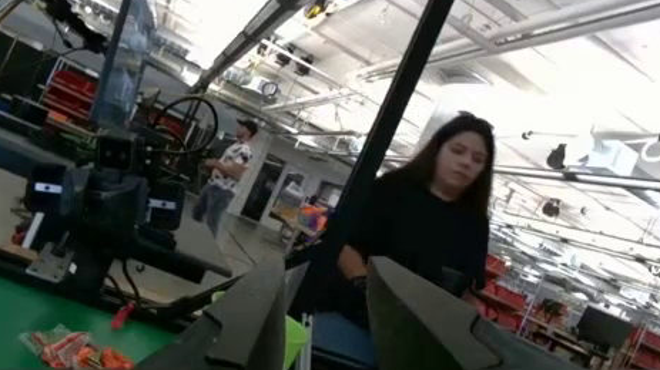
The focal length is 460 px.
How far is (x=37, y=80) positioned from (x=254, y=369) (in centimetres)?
437.3

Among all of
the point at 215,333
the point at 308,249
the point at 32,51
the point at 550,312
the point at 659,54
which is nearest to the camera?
the point at 215,333

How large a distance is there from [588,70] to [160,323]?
3447 mm

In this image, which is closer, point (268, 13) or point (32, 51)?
point (268, 13)

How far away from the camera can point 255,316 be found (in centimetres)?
7.2

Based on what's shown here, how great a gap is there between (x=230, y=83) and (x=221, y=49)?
1.367 ft

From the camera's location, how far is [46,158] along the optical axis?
971 mm

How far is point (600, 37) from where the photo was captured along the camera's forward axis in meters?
2.938

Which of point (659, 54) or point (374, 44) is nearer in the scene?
point (659, 54)

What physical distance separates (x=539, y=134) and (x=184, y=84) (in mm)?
3337

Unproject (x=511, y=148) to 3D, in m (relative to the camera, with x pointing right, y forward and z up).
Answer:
(1.740, 4.657, 0.350)

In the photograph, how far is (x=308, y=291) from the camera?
0.822 meters

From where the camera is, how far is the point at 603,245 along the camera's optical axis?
15.279 feet

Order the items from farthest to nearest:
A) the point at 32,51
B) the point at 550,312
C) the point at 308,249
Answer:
the point at 550,312 > the point at 32,51 > the point at 308,249

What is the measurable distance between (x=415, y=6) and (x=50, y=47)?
2.904m

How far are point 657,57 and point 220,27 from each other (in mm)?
3330

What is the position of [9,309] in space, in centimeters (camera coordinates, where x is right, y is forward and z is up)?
(-41.4, 55.3, -16.1)

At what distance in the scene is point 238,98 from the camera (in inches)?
187.33

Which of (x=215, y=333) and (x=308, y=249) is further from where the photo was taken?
(x=308, y=249)

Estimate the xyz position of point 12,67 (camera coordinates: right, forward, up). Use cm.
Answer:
(-255.0, 347.4, 94.8)

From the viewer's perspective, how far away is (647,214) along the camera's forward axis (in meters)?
4.591

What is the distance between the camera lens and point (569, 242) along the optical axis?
473.0 centimetres

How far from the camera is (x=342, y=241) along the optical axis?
32.74 inches
